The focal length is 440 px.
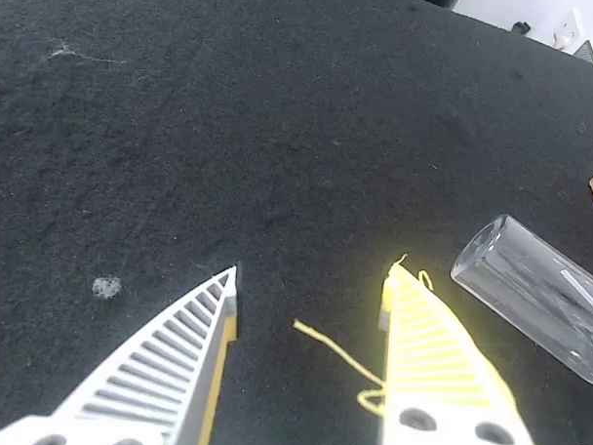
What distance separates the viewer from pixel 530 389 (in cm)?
21.4

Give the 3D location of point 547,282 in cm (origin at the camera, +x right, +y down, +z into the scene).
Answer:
(12.0, 2.9, 21.4)

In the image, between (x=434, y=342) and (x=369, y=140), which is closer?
(x=434, y=342)

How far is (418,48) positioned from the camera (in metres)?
0.347

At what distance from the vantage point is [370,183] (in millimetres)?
261

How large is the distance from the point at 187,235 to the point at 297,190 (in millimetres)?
64

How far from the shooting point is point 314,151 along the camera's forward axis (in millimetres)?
259

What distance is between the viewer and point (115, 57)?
0.865 ft

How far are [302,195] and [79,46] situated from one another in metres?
0.162

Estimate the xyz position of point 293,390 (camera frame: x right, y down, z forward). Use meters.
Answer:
(-0.001, 0.071, 0.189)

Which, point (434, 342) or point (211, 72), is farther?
point (211, 72)

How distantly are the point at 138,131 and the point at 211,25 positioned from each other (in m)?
0.111

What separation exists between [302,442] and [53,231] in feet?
0.458

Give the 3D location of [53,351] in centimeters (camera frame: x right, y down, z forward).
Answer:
(-9.6, 5.1, 17.5)

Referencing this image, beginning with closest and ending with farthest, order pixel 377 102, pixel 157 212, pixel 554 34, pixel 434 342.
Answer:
pixel 434 342 < pixel 157 212 < pixel 377 102 < pixel 554 34

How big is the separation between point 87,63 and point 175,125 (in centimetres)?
6.7

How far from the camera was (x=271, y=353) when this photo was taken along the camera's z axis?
7.57 inches

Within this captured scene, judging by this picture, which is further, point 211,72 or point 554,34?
point 554,34

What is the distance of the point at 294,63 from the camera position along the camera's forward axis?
29.9 cm

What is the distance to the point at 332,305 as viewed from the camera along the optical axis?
21.4 centimetres

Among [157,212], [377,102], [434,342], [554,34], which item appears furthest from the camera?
[554,34]

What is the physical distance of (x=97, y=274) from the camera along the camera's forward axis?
0.193m

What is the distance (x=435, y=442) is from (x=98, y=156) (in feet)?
0.671
